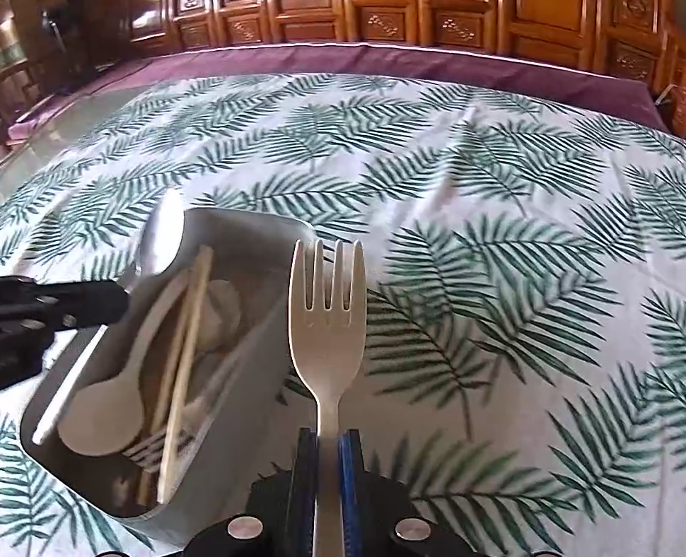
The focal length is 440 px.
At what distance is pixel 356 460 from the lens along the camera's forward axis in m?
0.101

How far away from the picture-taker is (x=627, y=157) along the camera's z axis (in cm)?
42.7

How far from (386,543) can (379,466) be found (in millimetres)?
154

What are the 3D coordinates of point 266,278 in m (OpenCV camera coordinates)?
(-0.057, -0.001, 0.320)

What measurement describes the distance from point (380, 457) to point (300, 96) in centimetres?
51.8

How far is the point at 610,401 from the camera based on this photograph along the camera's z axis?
8.97 inches

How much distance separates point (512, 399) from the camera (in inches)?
9.38

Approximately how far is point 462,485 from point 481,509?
17mm

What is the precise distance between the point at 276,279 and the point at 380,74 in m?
0.795

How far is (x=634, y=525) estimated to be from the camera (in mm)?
172

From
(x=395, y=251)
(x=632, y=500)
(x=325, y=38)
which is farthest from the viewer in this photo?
(x=325, y=38)

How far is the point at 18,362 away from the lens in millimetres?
107

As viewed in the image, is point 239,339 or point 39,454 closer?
point 39,454

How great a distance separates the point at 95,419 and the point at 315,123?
1.357 ft

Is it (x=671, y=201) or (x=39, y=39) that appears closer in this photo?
(x=671, y=201)

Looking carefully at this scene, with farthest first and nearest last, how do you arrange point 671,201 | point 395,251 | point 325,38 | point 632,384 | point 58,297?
1. point 325,38
2. point 671,201
3. point 395,251
4. point 632,384
5. point 58,297

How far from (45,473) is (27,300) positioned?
16.1cm

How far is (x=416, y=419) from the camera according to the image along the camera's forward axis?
0.777 feet

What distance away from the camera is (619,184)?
387mm

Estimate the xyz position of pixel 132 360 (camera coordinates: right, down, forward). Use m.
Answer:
(-0.140, 0.051, 0.263)

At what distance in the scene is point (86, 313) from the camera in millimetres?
168

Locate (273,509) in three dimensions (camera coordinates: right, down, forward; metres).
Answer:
(-0.015, 0.049, 0.084)
